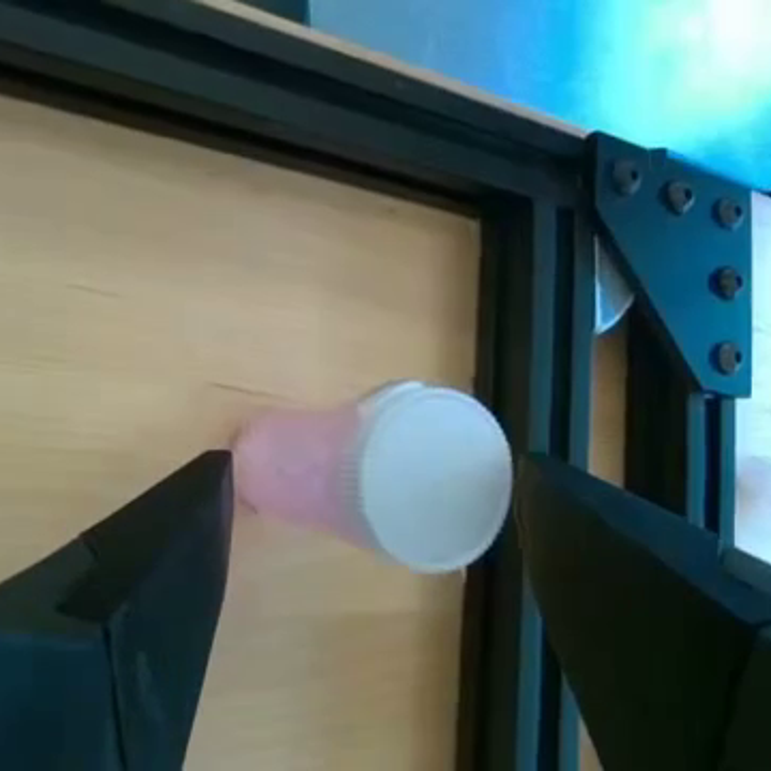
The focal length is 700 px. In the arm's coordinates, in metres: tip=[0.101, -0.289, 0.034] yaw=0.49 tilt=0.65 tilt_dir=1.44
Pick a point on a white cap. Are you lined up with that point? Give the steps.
White cap: pixel (375, 472)
Spot straight below the gripper: (369, 501)
Offset right in the image ≈ -0.005 m
Offset up in the image ≈ 0.005 m
Image right, in the arm's axes = (cos(yaw), sin(yaw)) = (cos(0.49), sin(0.49)) = (0.882, 0.471)
Image up, in the arm's axes = (-sin(yaw), cos(yaw)) = (-0.471, 0.882)
Move = offset right × image right + offset up × image up = -0.005 × (0.882, 0.471) + 0.005 × (-0.471, 0.882) = (-0.007, 0.002) m
Goal = tip + move = (0.101, -0.289) + (-0.007, 0.002) = (0.094, -0.287) m
Length of the move = √((-0.007)² + 0.002²) = 0.007 m
Lined up (within 0.02 m)? 0.007 < 0.02, so yes
